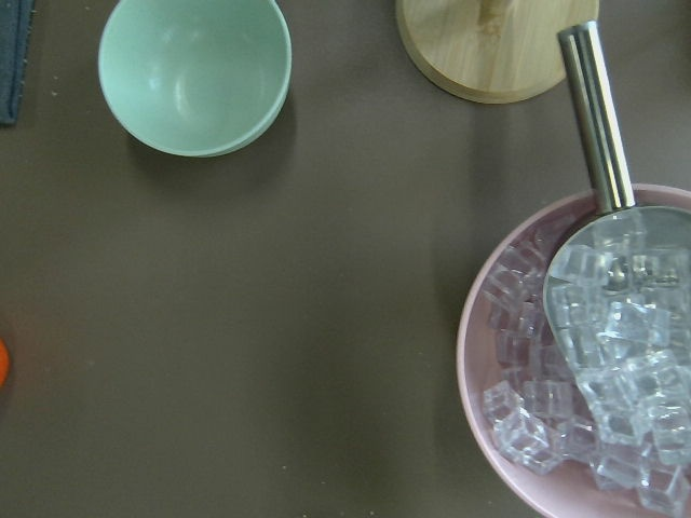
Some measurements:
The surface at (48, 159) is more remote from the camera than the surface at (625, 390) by 12 centimetres.
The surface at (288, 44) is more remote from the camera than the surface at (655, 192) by 6 centimetres.
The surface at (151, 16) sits 36 centimetres from the camera.
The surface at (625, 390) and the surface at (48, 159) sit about 45 centimetres from each other.
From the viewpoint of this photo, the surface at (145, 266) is 40 centimetres away.
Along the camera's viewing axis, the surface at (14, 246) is 40 centimetres out.
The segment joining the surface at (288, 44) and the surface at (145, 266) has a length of 20 centimetres.
